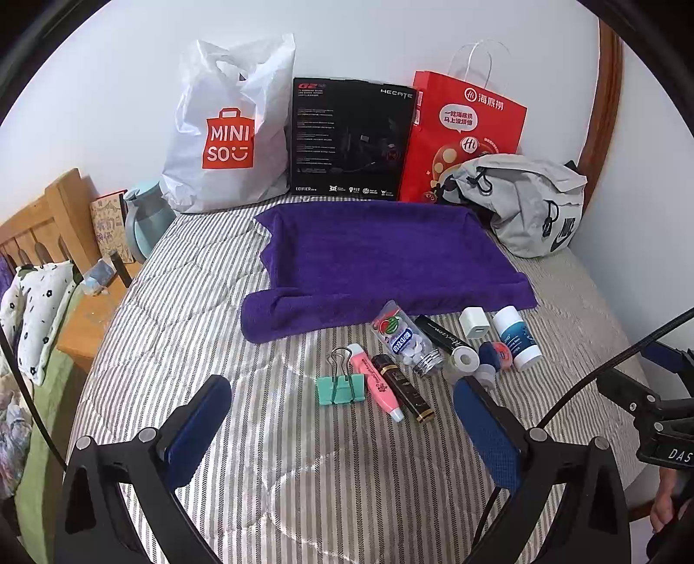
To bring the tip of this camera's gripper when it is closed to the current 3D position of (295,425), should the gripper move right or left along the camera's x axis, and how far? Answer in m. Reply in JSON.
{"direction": "left", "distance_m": 0.041}

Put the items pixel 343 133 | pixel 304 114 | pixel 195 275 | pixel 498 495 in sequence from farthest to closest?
1. pixel 343 133
2. pixel 304 114
3. pixel 195 275
4. pixel 498 495

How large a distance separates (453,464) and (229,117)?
1.691ft

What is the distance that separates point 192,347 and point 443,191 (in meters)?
0.488

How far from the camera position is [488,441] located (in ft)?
0.237

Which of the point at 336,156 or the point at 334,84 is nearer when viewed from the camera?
the point at 334,84

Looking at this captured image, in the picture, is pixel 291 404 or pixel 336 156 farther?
pixel 336 156

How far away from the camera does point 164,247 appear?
364mm

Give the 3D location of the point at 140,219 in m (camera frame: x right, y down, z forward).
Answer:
(-0.408, -0.165, 0.403)

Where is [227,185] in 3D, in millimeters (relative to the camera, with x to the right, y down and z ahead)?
(-195, -194, 389)

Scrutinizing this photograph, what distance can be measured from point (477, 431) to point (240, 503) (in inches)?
7.49

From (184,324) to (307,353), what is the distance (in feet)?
0.498

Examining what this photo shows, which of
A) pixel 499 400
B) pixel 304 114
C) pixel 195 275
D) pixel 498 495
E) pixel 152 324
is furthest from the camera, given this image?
pixel 304 114

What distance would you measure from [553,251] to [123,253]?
1.072m

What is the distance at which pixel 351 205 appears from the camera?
1.331ft

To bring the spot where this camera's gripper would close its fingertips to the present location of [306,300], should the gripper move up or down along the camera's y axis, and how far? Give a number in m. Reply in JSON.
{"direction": "up", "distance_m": 0.036}

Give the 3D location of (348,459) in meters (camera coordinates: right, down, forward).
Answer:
(0.005, 0.130, 0.193)

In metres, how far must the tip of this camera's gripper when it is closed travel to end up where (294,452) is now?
0.117

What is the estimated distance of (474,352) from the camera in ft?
0.776

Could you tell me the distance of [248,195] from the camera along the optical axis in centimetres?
42.2

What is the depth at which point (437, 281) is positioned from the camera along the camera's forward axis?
1.123ft

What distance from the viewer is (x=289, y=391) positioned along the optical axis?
0.760ft

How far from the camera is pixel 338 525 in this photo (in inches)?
5.99

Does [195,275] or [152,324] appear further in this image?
[195,275]

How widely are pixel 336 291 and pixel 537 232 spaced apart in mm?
370

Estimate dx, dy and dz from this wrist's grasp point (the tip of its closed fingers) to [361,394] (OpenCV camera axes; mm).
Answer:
(17, 48, 98)

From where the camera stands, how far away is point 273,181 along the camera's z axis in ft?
1.434
